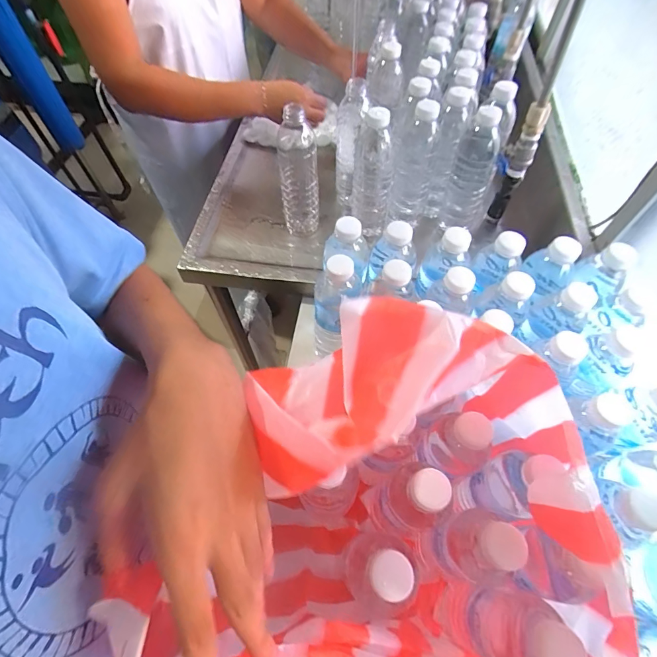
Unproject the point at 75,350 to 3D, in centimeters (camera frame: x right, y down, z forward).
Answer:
(-14.4, 1.2, 21.0)

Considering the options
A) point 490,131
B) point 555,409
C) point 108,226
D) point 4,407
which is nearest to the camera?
point 4,407

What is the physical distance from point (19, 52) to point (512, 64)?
1.39 meters

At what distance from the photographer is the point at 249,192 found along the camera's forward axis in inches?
29.73

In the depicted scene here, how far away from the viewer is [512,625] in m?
0.29

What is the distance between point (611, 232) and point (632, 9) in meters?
0.43

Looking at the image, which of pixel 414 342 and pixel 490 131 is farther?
pixel 490 131

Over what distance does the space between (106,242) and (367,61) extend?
0.64m

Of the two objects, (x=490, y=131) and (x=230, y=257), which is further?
(x=230, y=257)

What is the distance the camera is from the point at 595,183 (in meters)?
1.01

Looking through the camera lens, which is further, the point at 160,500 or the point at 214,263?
the point at 214,263

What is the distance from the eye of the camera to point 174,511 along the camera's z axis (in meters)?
0.19

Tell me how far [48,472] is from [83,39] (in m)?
0.75

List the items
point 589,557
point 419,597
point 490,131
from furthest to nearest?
point 490,131 → point 419,597 → point 589,557

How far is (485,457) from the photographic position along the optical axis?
0.37m

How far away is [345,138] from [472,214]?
246 mm

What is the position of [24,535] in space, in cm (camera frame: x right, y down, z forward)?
(-15.0, 10.2, 18.2)

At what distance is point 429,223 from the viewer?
2.243 feet

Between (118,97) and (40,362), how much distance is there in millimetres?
686

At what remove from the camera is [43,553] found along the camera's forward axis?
19.2 cm

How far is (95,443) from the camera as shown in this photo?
8.59 inches

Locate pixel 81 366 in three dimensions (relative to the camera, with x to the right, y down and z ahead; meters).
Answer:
(-0.142, 0.022, 0.212)

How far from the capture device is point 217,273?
62.3 cm
